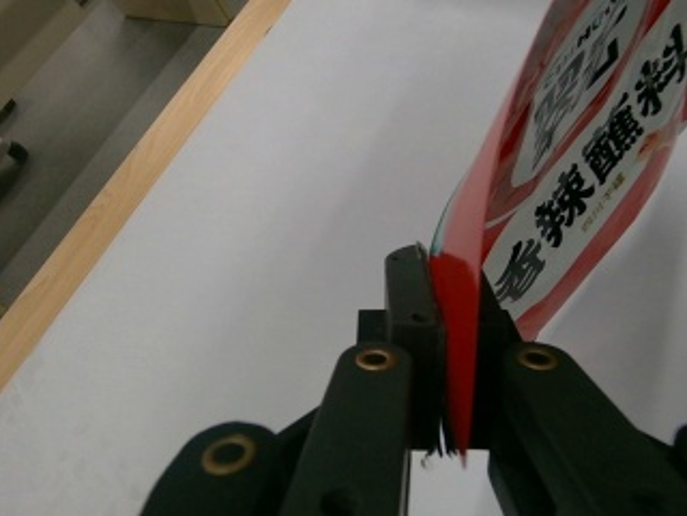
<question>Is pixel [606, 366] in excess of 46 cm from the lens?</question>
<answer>no</answer>
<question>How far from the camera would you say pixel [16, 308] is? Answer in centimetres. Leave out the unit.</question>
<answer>44.5</answer>
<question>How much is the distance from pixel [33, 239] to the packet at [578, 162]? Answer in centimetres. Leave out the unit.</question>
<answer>164.0</answer>
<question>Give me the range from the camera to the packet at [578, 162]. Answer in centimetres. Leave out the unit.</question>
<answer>15.1</answer>
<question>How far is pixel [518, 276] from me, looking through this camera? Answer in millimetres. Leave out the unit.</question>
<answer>162</answer>
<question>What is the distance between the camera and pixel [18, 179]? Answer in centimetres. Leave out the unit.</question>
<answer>161.7</answer>
